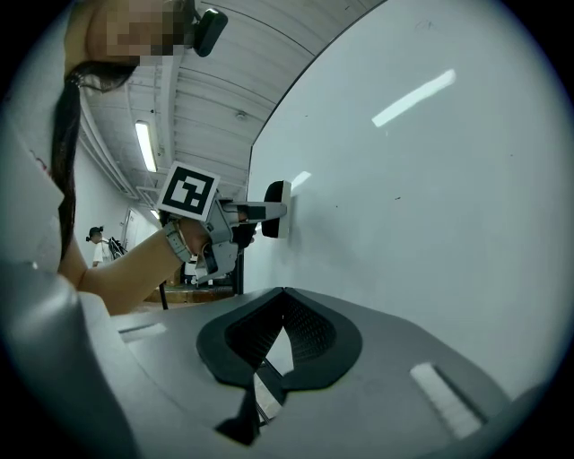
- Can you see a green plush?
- Nope.
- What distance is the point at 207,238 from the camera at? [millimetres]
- 176mm.
